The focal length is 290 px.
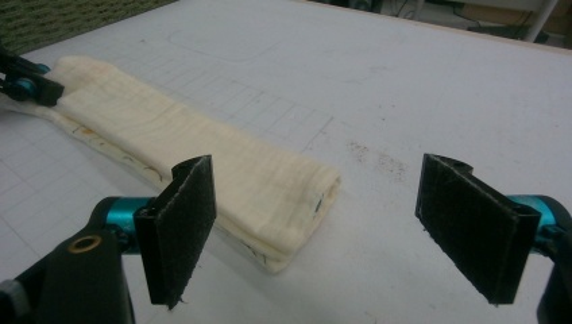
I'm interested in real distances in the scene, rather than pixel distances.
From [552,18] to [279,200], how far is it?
261.8cm

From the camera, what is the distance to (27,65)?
10.25 inches

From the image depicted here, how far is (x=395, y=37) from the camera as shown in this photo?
0.388 m

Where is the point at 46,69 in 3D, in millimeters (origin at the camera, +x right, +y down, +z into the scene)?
(-232, -89, 283)

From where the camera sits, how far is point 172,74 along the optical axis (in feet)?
1.064

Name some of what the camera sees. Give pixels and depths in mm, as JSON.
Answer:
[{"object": "cloth", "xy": [242, 184], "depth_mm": 187}]

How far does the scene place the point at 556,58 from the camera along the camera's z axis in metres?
0.340

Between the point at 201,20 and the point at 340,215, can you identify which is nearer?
the point at 340,215

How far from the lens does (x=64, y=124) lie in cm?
25.6

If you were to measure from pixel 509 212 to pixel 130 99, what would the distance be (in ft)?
0.914

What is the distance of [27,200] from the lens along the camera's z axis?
0.202 metres

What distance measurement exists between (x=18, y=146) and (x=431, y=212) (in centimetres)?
30.9

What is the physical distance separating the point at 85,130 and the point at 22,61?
0.090 meters

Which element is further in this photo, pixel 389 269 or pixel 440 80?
pixel 440 80

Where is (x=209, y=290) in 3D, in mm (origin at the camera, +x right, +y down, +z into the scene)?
(-41, 70, 157)

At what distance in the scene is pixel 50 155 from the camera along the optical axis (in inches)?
9.21

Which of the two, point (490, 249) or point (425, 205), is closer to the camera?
point (490, 249)

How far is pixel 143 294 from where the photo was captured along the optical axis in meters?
0.156
